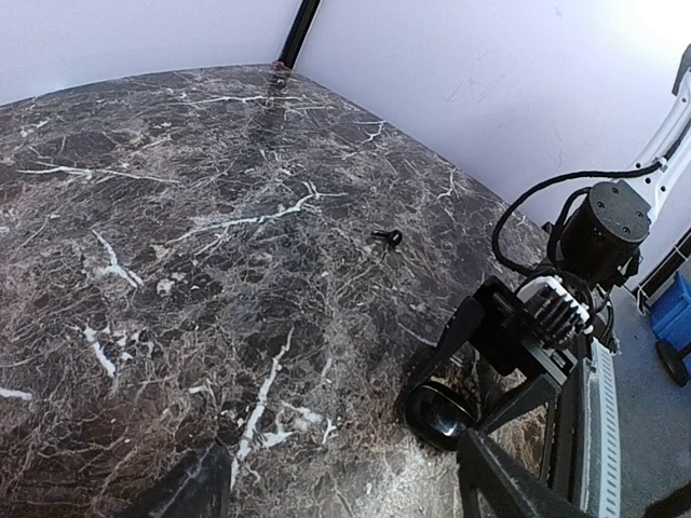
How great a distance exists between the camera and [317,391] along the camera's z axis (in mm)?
237

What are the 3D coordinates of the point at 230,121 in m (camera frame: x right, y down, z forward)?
(-0.145, -0.190, 0.466)

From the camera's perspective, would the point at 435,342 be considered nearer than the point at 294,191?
Yes

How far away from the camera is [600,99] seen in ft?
1.813

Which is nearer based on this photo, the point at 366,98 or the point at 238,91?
the point at 238,91

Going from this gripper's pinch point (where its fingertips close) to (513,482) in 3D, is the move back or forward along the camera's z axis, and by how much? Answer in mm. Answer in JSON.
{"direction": "back", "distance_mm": 28}

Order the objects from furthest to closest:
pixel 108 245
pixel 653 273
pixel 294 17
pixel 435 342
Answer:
1. pixel 294 17
2. pixel 653 273
3. pixel 435 342
4. pixel 108 245

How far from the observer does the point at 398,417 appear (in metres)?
0.245

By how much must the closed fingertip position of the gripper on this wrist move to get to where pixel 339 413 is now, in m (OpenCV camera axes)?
(-0.001, 0.047, 0.139)

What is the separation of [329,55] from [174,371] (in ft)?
2.666

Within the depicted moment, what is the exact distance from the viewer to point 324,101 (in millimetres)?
669

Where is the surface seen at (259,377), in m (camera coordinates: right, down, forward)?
(-0.050, 0.075, 0.228)

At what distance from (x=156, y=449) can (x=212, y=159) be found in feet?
1.007

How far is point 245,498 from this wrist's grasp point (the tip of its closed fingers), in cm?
11.9

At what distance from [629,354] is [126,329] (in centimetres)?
66.4

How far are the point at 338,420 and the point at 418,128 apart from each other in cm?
70.1

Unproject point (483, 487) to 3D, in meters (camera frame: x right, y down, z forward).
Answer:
(0.038, 0.059, 0.079)

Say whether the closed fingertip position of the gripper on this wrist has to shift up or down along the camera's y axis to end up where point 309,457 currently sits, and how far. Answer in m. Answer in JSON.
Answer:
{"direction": "down", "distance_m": 0.064}

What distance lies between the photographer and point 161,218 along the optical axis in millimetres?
292

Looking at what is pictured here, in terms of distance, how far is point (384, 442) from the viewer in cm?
22.6

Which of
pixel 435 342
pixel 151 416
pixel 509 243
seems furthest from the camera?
pixel 509 243

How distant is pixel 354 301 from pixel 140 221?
0.194 metres

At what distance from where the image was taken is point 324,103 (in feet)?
2.176

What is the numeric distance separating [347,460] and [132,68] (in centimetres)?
62.0

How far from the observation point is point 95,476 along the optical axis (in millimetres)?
141

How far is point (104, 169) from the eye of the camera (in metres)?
0.304

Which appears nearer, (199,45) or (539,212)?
(199,45)
